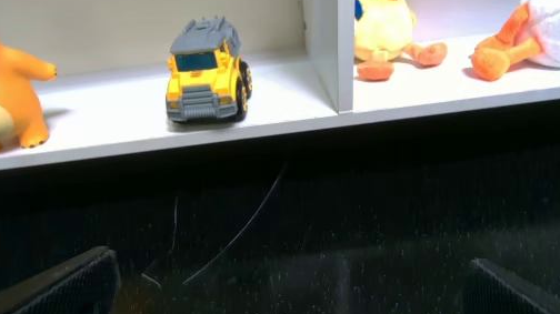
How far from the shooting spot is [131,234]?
1.082ft

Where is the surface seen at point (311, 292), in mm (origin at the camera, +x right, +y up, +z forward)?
(23, -100, 262)

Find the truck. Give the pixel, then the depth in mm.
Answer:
(208, 73), 290 mm

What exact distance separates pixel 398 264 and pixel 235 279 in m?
0.13

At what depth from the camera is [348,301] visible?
0.831 ft

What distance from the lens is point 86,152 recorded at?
0.29 m

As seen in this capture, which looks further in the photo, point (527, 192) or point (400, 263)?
point (527, 192)

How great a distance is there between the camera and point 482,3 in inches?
16.30

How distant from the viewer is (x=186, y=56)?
29.8cm

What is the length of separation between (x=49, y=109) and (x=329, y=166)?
0.30 meters

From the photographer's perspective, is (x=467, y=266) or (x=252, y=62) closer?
(x=467, y=266)

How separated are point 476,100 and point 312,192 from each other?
164 mm

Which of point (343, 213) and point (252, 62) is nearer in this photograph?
point (343, 213)

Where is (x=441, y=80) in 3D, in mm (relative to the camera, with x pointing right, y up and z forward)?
(147, 70, 332)

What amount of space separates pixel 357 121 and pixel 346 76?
0.04 meters

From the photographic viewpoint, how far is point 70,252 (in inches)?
12.47

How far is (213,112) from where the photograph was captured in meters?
0.28

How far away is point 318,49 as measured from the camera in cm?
34.7
